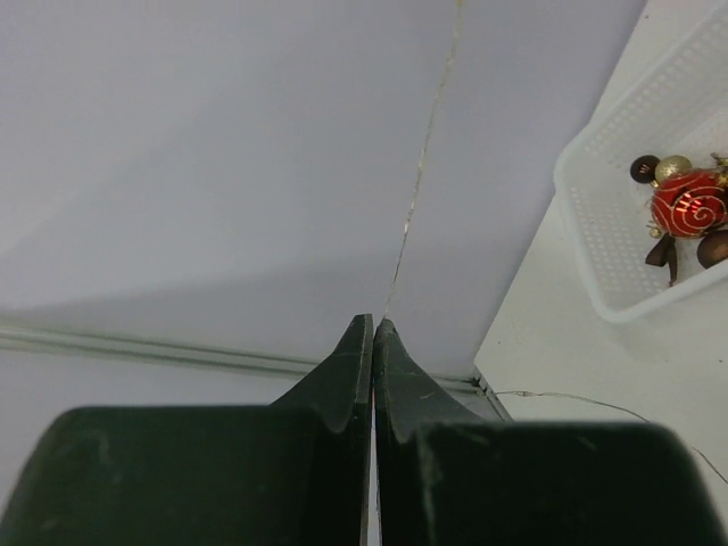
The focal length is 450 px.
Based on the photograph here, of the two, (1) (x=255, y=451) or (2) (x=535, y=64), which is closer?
(1) (x=255, y=451)

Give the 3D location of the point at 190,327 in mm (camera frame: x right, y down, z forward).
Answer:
(-298, 88, 735)

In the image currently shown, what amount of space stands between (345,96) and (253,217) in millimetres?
226

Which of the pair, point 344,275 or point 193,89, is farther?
point 344,275

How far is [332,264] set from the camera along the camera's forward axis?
0.745m

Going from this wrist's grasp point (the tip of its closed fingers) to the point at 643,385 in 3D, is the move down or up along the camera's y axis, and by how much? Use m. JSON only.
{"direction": "down", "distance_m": 0.120}

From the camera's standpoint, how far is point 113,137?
0.590 metres

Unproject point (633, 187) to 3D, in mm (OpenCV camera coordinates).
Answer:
(359, -118, 601)

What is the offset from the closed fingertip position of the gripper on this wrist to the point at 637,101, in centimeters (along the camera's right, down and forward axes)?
(32.2, -22.7, 38.1)

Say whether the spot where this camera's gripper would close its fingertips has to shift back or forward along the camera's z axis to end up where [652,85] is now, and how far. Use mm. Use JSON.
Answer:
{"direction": "forward", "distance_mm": 363}

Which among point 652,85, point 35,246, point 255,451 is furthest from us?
point 35,246

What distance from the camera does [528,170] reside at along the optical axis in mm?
748

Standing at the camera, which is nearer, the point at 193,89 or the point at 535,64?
the point at 193,89

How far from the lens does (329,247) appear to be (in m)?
0.730

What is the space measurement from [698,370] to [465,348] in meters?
0.436

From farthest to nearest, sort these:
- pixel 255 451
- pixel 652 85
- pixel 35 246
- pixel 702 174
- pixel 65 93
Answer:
pixel 35 246
pixel 65 93
pixel 652 85
pixel 702 174
pixel 255 451

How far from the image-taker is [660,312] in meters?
0.548

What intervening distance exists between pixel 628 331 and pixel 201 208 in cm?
62.1

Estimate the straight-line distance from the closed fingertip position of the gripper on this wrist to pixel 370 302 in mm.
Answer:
645

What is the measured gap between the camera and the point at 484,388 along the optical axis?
89.1cm

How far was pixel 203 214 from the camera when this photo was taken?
0.661 metres

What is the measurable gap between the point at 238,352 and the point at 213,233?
0.724ft

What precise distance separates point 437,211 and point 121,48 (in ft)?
1.639

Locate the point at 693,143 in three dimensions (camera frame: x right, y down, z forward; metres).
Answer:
(0.396, -0.159, 0.538)

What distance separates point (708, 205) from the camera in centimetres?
45.8

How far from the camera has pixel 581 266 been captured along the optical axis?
545 mm

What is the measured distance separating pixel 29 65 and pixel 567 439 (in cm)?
71.6
